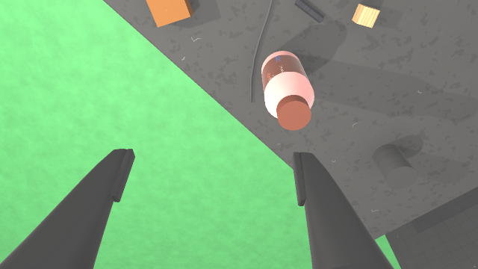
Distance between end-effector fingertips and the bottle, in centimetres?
17.7 centimetres
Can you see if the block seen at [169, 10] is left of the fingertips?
yes
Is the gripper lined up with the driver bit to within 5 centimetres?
no
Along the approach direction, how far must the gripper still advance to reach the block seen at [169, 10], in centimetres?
23.6 centimetres
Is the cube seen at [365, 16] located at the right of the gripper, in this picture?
yes
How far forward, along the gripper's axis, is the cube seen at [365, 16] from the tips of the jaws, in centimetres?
23.7 centimetres
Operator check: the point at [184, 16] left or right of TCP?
left
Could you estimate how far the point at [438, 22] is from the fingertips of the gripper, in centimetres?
34.5 centimetres
